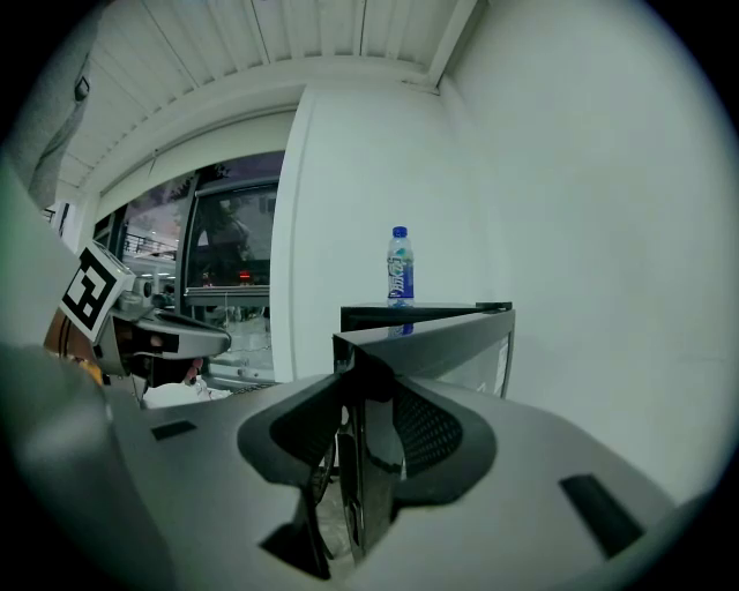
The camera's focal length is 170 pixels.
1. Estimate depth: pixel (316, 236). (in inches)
About 30.2 inches.
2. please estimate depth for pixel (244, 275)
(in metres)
Around 1.013 metres.
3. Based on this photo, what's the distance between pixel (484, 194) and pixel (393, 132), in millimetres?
approx 647 millimetres
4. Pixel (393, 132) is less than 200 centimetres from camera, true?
Yes
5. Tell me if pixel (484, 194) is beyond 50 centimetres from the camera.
Yes
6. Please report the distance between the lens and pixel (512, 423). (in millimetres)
Around 45 millimetres.
